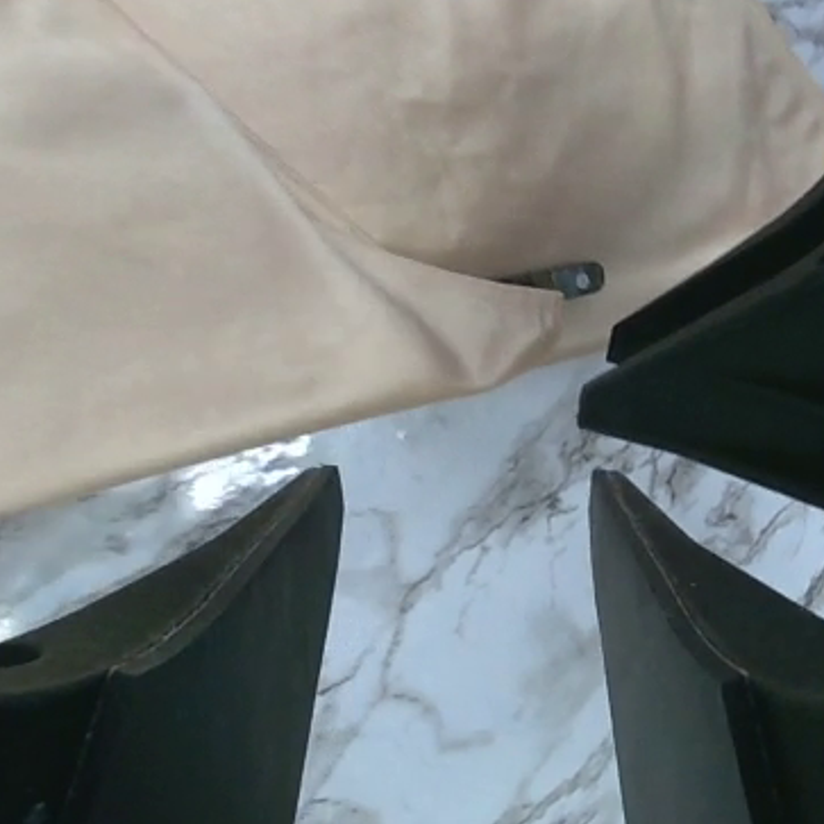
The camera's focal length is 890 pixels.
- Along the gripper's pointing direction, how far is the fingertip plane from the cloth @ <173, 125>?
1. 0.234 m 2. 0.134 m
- 2. 0.134 m
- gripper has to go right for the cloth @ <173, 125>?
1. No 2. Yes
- 1. No
